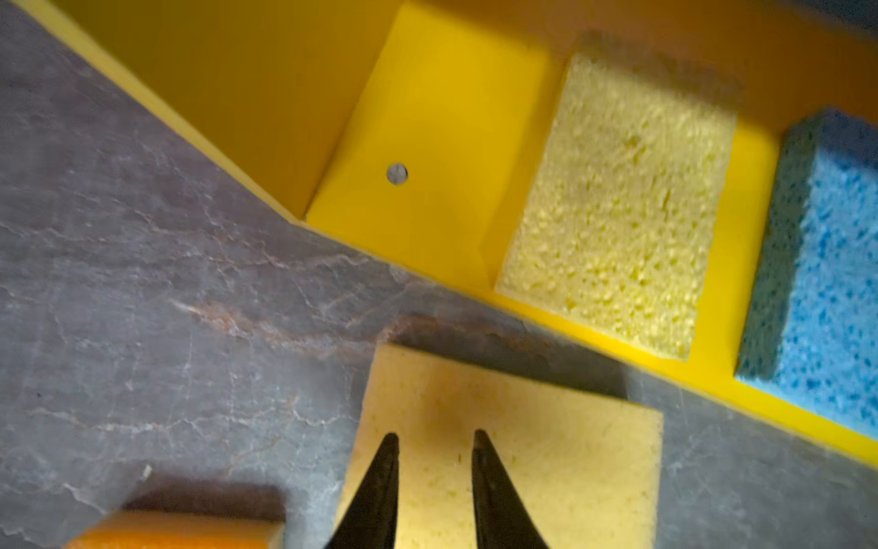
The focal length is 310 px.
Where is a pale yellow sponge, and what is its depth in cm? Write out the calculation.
Position in the image: (614, 235)
Edges: (589, 327), (678, 62)
Size in pixels = √((678 - 589)² + (327 - 62)²) = 280 px
True size ≈ 12.0 cm
Depth = focal length · true size / size in pixels = 310 · 12.0 / 280 = 13.3 cm
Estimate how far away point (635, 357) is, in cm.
13.2
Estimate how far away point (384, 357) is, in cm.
12.2
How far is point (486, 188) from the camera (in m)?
0.141
